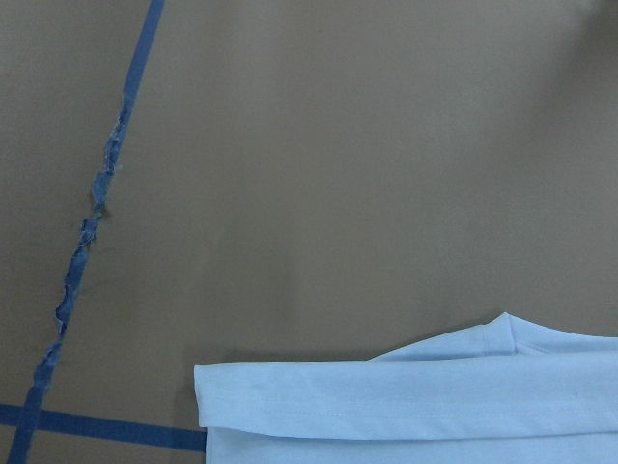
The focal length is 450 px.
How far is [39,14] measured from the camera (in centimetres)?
31.5

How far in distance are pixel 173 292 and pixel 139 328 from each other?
2.7cm

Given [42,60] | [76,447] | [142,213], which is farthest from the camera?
[42,60]

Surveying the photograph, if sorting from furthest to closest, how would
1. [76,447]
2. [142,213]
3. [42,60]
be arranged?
[42,60]
[142,213]
[76,447]

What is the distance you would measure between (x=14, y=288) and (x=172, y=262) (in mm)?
89

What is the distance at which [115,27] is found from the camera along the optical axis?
0.318 meters

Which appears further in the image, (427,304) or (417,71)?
(417,71)

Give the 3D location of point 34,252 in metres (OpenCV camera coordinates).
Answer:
(-0.162, 0.011, 0.265)

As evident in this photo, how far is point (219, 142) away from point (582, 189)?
0.256 meters

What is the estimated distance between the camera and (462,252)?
0.962ft

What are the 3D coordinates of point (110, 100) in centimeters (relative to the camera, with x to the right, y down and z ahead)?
(-13.3, -9.0, 30.0)

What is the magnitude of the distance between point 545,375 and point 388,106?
0.666 ft

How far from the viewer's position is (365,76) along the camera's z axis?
1.075 ft

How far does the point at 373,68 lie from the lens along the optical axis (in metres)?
0.331

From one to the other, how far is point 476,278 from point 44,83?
312mm

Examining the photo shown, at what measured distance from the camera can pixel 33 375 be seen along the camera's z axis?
245mm

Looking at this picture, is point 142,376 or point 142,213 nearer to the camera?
point 142,376

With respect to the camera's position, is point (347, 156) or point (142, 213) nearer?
point (142, 213)

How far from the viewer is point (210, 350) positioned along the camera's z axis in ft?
0.848

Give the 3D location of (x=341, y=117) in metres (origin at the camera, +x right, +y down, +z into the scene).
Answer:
(0.022, -0.082, 0.315)

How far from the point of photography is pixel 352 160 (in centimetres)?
30.6

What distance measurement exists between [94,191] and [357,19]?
22.8cm

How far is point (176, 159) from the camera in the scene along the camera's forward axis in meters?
0.292
